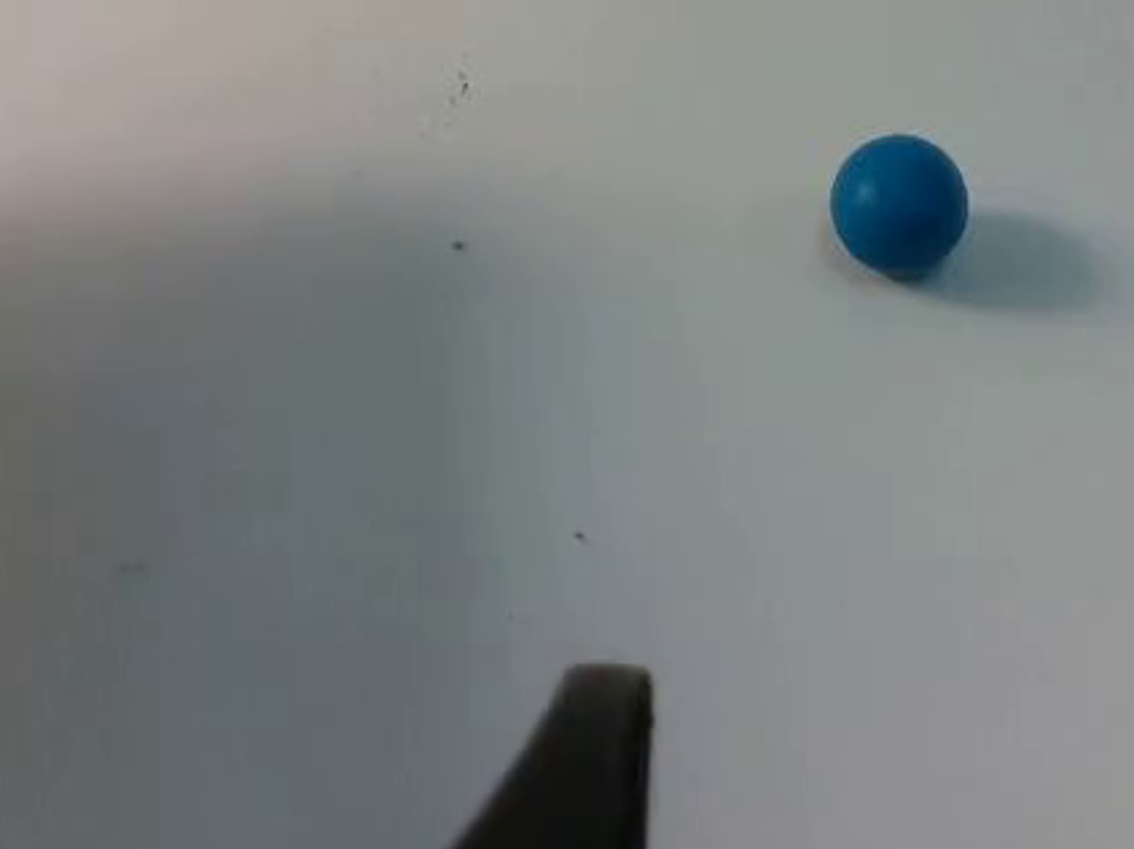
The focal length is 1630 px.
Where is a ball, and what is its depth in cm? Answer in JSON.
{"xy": [901, 202], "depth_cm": 48.1}
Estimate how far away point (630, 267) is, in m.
0.507
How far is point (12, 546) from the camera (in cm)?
44.1
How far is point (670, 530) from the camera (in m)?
0.446
